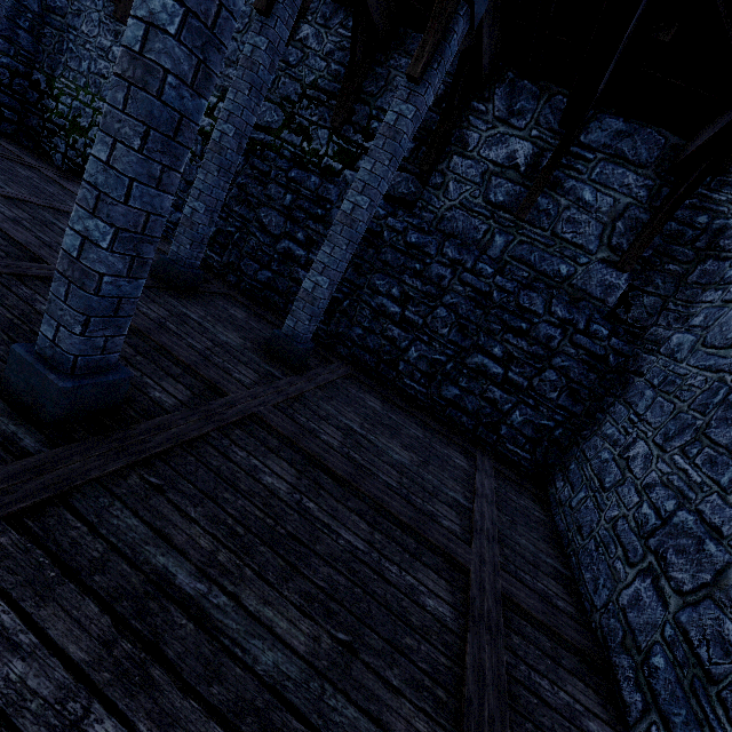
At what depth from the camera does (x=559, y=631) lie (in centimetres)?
327

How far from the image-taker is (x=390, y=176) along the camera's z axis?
5098mm

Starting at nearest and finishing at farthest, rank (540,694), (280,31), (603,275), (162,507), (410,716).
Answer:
1. (410,716)
2. (162,507)
3. (540,694)
4. (280,31)
5. (603,275)

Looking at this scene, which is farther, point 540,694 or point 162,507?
point 540,694

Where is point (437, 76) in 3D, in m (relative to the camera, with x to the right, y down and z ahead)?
(0.91, -3.68, 4.64)

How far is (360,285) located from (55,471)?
5.78 m

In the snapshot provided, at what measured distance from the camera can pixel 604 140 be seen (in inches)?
241

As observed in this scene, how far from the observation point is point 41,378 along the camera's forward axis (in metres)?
2.45

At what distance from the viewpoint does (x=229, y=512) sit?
2.67 metres

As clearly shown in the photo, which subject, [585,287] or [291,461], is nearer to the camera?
[291,461]

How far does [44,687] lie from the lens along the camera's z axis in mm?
1456

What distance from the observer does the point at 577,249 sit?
21.2ft

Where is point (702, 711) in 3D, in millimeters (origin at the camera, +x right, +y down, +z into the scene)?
(2186, 2245, 2375)

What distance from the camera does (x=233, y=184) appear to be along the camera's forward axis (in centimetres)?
829

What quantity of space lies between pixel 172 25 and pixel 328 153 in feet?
20.9

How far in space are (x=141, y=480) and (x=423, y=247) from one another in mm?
5997

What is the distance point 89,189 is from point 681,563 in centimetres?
528

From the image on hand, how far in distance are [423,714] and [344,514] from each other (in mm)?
1454

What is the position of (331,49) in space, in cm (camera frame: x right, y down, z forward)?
(-71, -641, 742)

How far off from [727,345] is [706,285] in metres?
1.88

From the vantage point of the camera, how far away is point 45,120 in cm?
996

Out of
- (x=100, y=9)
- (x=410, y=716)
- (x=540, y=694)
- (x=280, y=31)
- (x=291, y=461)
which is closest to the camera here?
(x=410, y=716)
